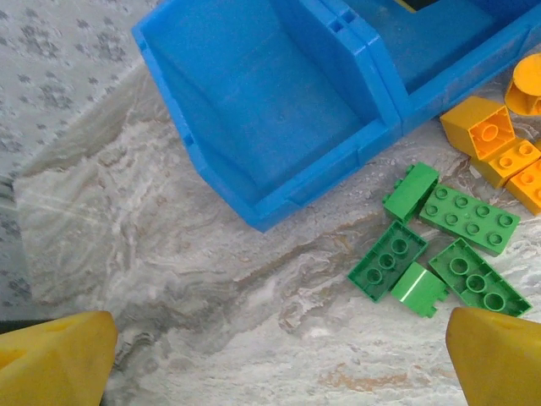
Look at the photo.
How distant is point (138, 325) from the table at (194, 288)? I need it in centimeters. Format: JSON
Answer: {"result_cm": 8.2}
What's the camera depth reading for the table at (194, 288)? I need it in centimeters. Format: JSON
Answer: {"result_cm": 35.4}
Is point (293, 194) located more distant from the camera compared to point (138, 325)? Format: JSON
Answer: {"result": false}
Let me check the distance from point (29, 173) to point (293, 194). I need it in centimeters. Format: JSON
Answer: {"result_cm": 48.6}
